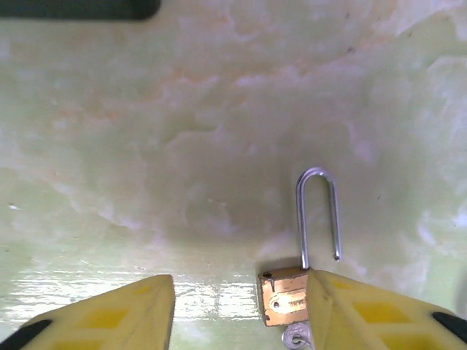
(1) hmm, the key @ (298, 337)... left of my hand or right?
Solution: right
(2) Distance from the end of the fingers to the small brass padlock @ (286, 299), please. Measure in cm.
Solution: 6.8
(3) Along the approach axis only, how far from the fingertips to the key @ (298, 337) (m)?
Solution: 0.038
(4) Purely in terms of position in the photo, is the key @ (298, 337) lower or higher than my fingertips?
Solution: lower
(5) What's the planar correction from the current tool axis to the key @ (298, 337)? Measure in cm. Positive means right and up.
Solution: 3.4, -7.9
